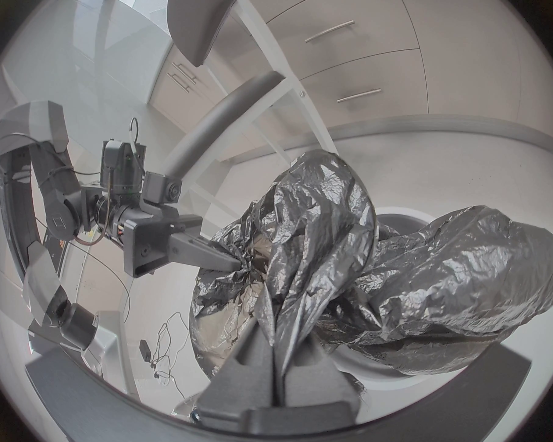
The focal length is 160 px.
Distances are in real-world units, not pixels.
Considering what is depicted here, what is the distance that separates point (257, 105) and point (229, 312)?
0.312 metres

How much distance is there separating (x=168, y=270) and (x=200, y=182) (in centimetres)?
73.3

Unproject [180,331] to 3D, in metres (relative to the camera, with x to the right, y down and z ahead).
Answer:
(-0.546, 0.631, 0.689)

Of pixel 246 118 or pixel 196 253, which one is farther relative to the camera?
pixel 246 118

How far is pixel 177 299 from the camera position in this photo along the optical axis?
82.5 cm

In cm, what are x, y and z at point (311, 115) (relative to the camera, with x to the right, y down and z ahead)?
(8.2, -24.4, 32.1)

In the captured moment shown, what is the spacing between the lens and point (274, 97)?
0.253 meters

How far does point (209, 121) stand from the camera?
9.15 inches

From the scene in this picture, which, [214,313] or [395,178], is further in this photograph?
[395,178]

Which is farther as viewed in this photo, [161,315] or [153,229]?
[161,315]

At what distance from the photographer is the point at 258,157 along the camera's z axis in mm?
1016

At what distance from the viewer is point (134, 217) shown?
118 millimetres

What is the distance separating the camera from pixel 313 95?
0.468 meters

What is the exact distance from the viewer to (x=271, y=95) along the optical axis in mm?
247

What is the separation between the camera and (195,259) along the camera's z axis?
0.435ft

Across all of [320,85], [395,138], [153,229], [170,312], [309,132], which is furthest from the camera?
[170,312]

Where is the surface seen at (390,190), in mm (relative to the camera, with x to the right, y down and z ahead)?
(362, -96, 428)

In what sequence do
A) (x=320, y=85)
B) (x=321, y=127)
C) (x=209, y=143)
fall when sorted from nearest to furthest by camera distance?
1. (x=209, y=143)
2. (x=321, y=127)
3. (x=320, y=85)

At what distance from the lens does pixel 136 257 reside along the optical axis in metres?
0.101

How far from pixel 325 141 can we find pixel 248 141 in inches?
22.58

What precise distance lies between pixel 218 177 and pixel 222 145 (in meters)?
0.967

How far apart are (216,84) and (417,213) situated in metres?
0.794

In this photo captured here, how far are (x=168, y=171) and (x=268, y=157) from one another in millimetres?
793
